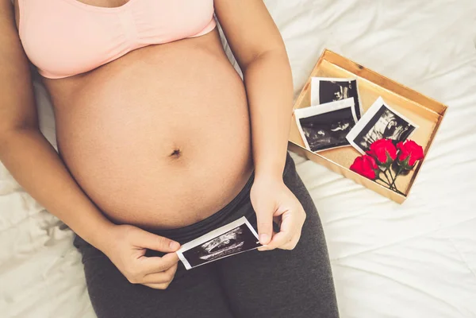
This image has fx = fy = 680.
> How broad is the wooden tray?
24 cm.
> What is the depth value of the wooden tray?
121 cm.
